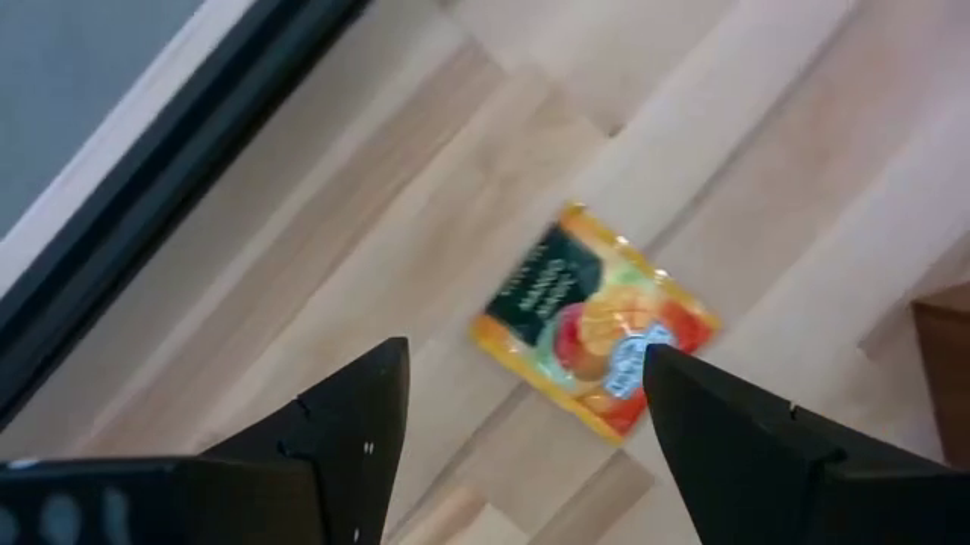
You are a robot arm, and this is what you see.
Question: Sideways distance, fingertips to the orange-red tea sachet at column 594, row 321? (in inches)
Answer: I'd say 1.2 in to the right.

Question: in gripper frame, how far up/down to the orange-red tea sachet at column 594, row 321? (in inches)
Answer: The gripper should go 1.0 in down.

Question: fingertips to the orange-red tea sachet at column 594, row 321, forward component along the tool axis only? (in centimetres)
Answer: Roughly 7.7 cm ahead of the tips.

